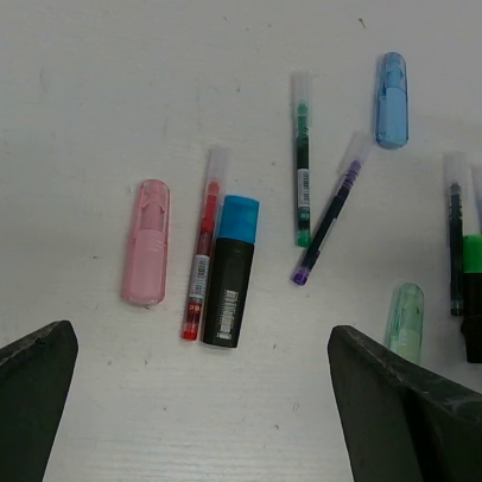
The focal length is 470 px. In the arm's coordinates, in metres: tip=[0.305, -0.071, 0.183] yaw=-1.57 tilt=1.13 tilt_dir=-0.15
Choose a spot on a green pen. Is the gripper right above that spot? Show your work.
Green pen: at (300, 81)
Going straight down, the gripper lands at: (132, 359)
Error right in the image ≈ 0.122 m
Error up in the image ≈ 0.222 m
Image right, in the arm's axes = (cos(yaw), sin(yaw)) = (cos(-1.57), sin(-1.57)) = (0.001, -1.000)
Image up, in the arm's axes = (-sin(yaw), cos(yaw)) = (1.000, 0.001)
Move = error right · image right + error up · image up = 0.122 · (0.001, -1.000) + 0.222 · (1.000, 0.001) = (0.222, -0.122) m
New position = tip + move = (0.305, -0.071) + (0.222, -0.122) = (0.527, -0.193) m
Distance to move = √(0.222² + (-0.122)²) = 0.253 m
Lined up (within 0.02 m)? 0.253 ≥ 0.02, so no
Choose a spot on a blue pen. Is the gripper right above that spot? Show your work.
Blue pen: at (480, 171)
Going straight down, the gripper lands at: (132, 359)
Error right in the image ≈ 0.297 m
Error up in the image ≈ 0.169 m
Image right, in the arm's axes = (cos(yaw), sin(yaw)) = (cos(-1.57), sin(-1.57)) = (0.001, -1.000)
Image up, in the arm's axes = (-sin(yaw), cos(yaw)) = (1.000, 0.001)
Move = error right · image right + error up · image up = 0.297 · (0.001, -1.000) + 0.169 · (1.000, 0.001) = (0.169, -0.297) m
New position = tip + move = (0.305, -0.071) + (0.169, -0.297) = (0.474, -0.368) m
Distance to move = √(0.169² + (-0.297)²) = 0.342 m
Lined up (within 0.02 m)? 0.342 ≥ 0.02, so no
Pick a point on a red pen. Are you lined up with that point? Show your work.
Red pen: at (219, 153)
Going straight down, the gripper lands at: (132, 359)
Error right in the image ≈ 0.055 m
Error up in the image ≈ 0.150 m
Image right, in the arm's axes = (cos(yaw), sin(yaw)) = (cos(-1.57), sin(-1.57)) = (0.001, -1.000)
Image up, in the arm's axes = (-sin(yaw), cos(yaw)) = (1.000, 0.001)
Move = error right · image right + error up · image up = 0.055 · (0.001, -1.000) + 0.150 · (1.000, 0.001) = (0.150, -0.055) m
New position = tip + move = (0.305, -0.071) + (0.150, -0.055) = (0.455, -0.126) m
Distance to move = √(0.150² + (-0.055)²) = 0.160 m
Lined up (within 0.02 m)? 0.160 ≥ 0.02, so no
